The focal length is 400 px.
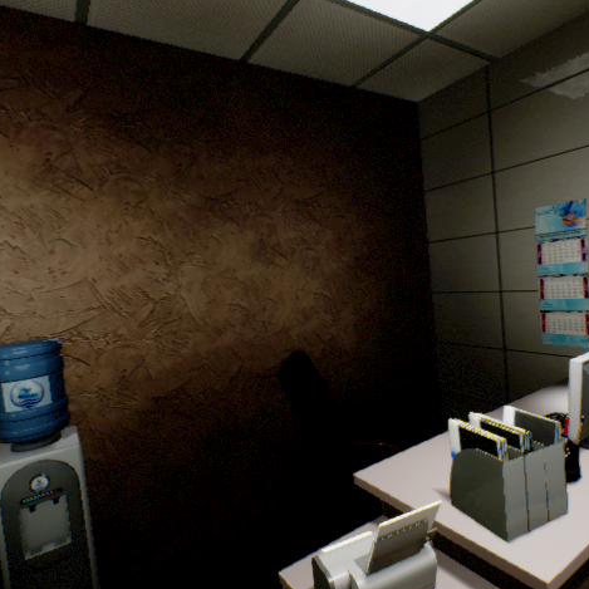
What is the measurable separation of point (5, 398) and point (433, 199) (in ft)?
11.5

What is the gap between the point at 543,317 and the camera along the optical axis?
2.98m

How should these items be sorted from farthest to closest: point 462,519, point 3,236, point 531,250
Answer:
point 531,250 > point 3,236 > point 462,519

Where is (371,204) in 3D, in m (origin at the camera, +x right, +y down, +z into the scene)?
(0.67, -0.79, 3.48)

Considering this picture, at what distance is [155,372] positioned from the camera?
2535 mm

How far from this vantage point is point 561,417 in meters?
2.00

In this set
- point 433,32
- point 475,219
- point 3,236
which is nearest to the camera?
point 3,236

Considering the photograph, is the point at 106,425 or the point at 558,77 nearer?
the point at 106,425

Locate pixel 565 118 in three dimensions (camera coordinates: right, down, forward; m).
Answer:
(1.89, -1.22, 2.73)

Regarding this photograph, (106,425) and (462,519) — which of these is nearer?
(462,519)

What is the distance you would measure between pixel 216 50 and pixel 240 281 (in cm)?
154

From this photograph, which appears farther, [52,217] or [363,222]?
[363,222]

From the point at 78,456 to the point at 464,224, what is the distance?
10.7ft

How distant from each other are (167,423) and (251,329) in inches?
32.1

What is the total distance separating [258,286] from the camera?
2907 millimetres

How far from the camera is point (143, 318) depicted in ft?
8.22

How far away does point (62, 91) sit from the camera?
7.57ft

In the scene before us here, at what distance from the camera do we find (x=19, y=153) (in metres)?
2.20

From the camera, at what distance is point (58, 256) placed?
2.28m

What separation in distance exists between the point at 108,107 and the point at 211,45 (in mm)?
791

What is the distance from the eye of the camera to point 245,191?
2.87 m

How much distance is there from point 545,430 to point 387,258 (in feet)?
7.81

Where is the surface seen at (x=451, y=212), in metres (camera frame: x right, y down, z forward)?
(1.43, -0.74, 3.59)
